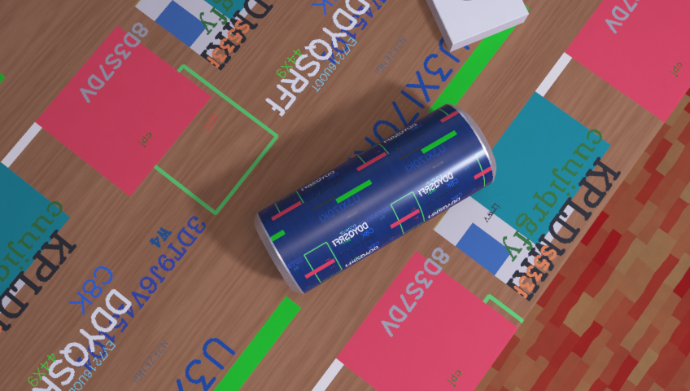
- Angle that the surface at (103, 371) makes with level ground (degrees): 0
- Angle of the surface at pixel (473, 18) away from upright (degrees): 90
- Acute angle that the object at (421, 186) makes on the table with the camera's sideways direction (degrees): 30
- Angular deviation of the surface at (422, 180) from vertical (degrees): 73
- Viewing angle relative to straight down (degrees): 9
